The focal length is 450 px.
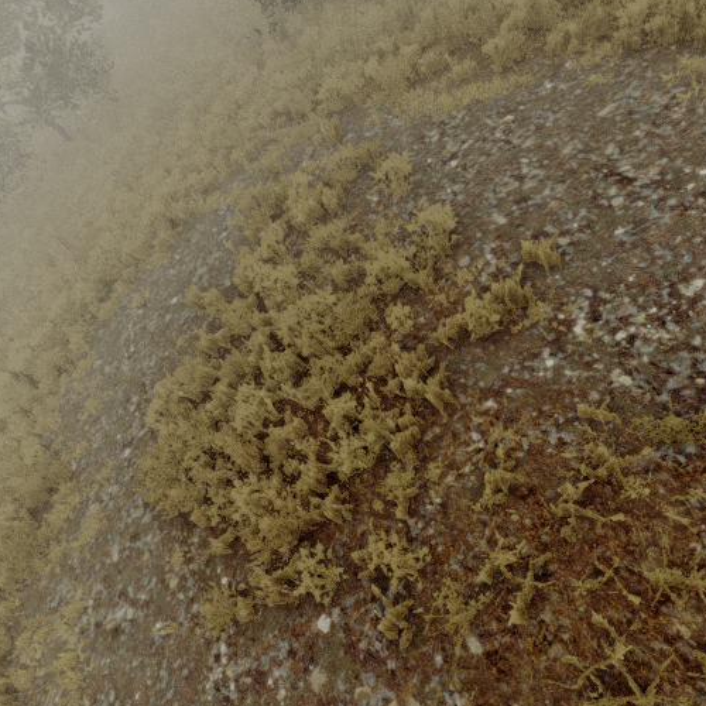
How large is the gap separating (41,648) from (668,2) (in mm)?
12578

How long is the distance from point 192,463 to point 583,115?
7.23 metres

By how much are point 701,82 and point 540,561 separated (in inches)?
243

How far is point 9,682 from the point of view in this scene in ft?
18.4

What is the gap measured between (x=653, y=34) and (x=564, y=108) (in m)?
1.42

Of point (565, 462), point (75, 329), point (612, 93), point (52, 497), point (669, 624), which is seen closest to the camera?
point (669, 624)

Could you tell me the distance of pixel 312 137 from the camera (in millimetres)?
9859

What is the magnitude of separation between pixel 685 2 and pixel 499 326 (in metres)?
5.06

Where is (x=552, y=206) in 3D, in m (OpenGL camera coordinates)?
(2.52, 1.84, -5.98)

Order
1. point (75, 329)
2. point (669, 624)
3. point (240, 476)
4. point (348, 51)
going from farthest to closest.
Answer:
1. point (348, 51)
2. point (75, 329)
3. point (240, 476)
4. point (669, 624)

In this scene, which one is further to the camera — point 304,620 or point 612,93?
point 612,93

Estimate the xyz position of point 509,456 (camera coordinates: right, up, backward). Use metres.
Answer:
(1.52, -1.03, -4.46)

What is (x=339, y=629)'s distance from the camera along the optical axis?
4.25 meters

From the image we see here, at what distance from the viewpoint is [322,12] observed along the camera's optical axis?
13.0 m

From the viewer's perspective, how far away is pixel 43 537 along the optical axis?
23.1ft

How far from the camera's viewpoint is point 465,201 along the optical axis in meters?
6.79

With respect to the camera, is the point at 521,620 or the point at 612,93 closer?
the point at 521,620

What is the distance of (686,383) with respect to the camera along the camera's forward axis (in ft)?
13.6

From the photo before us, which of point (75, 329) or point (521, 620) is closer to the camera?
point (521, 620)

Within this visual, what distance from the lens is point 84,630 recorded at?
5632 mm

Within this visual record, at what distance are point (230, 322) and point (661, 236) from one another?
5764mm

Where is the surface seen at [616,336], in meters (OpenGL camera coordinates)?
(2.62, 0.15, -4.66)

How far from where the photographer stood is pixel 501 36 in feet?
25.7
